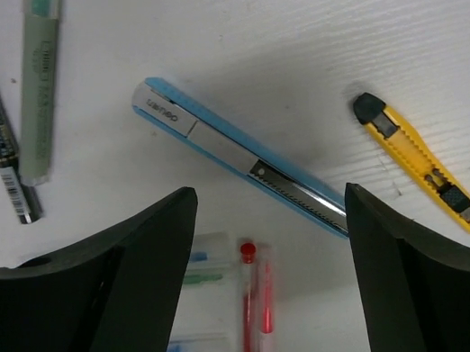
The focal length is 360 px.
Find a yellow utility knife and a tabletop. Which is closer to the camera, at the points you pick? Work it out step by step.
Yellow utility knife: at (423, 165), depth ≈ 16.8 cm
Tabletop: at (371, 0), depth ≈ 14.8 cm
Depths: 14.8 < 16.8
Closer: tabletop
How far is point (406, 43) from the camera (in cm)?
15.4
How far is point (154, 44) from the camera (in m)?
0.154
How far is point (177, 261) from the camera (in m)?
0.121
